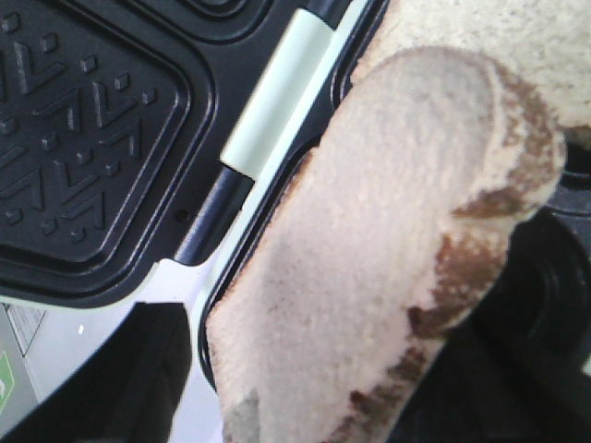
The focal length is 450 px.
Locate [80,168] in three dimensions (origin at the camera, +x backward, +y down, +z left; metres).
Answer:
(-0.183, -0.017, 0.084)

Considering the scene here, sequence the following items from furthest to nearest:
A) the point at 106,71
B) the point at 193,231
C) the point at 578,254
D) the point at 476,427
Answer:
1. the point at 193,231
2. the point at 106,71
3. the point at 578,254
4. the point at 476,427

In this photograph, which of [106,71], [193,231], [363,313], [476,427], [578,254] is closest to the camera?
[476,427]

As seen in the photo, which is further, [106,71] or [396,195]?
[106,71]

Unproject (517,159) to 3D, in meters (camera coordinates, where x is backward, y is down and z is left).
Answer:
(-0.080, -0.009, -0.039)

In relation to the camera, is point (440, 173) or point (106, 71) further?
point (106, 71)

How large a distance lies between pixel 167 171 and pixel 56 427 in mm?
141

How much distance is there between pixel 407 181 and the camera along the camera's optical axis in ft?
0.32

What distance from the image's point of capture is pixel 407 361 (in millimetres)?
86

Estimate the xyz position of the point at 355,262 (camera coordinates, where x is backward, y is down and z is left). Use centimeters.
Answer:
(-10.1, 1.2, -1.4)

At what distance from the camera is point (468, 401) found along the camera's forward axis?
0.255ft

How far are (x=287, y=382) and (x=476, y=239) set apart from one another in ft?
0.18

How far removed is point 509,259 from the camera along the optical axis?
5.30 inches

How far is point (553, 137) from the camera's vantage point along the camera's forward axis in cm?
8.2

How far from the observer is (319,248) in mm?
113

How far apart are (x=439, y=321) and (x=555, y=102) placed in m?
0.09

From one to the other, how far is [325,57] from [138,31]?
0.263 ft

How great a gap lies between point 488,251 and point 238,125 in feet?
0.48

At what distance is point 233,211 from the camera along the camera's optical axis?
0.709 feet

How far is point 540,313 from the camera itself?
12.6 cm

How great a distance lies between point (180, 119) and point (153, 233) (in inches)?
2.09

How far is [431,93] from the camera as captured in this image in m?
0.10

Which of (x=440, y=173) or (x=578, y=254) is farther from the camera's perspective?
(x=578, y=254)
